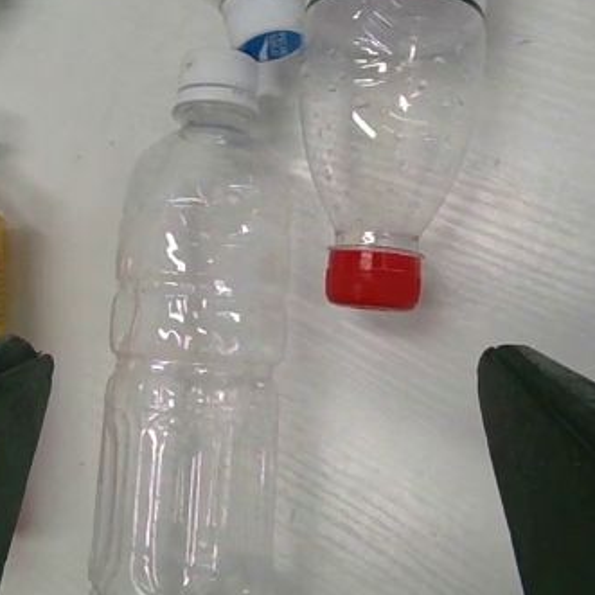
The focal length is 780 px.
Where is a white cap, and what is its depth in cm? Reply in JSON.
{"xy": [265, 4], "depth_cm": 27.7}
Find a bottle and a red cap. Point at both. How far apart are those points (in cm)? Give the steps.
Bottle: at (180, 568), depth ≈ 25.1 cm
Red cap: at (371, 274), depth ≈ 25.6 cm
Difference in the image plane ≈ 11.4 cm
Depth difference = 25.6 - 25.1 = 0.5 cm
Total distance = sqrt(difference in the image plane^2 + depth difference^2) = sqrt(11.4^2 + 0.5^2) = 11.4 cm
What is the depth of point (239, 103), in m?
0.28
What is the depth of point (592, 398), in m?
0.11
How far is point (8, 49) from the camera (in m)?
0.37
